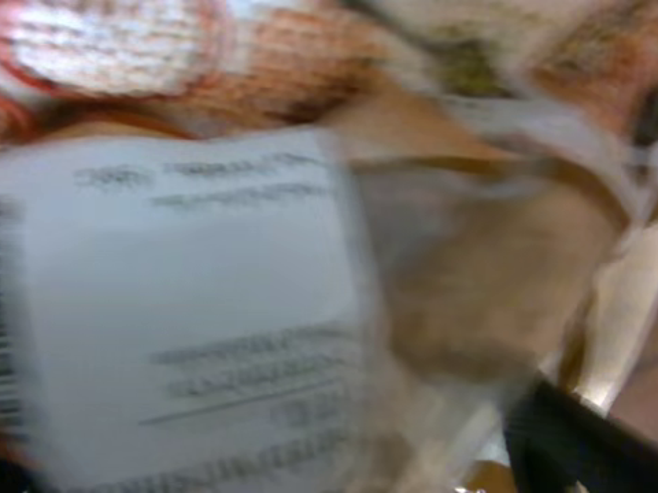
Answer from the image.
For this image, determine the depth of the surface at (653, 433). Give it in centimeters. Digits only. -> 10.1
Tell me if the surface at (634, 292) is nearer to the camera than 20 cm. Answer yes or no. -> yes
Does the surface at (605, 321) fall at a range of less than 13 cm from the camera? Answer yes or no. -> yes
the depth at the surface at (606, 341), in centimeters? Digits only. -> 9.5
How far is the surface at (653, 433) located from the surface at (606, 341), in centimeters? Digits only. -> 2.6
